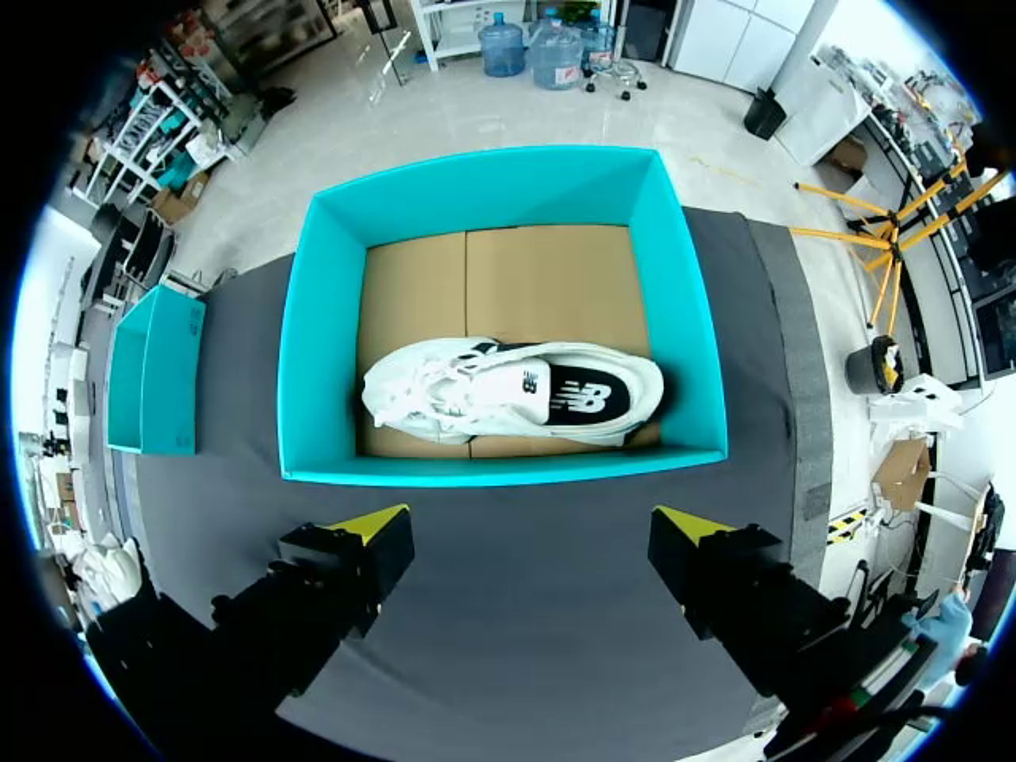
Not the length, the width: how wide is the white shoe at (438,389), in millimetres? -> roughly 73 millimetres
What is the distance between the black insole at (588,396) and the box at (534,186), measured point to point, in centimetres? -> roughly 23.0 centimetres
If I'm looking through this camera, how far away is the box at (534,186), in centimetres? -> roughly 31.1 centimetres
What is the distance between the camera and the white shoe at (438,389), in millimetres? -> roughly 282 millimetres
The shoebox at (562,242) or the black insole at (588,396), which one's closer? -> the black insole
